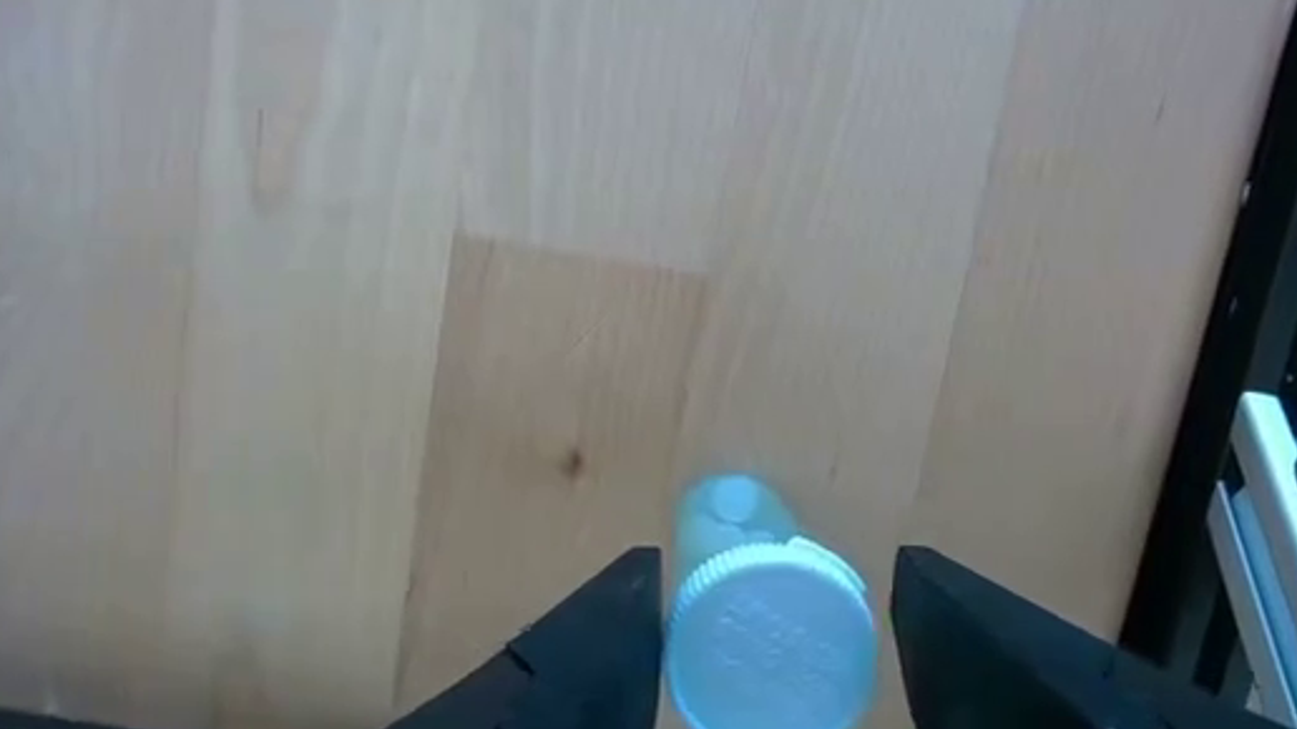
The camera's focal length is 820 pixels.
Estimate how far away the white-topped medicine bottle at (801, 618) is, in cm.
10.0
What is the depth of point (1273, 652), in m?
0.141
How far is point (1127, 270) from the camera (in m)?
0.156
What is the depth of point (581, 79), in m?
0.147
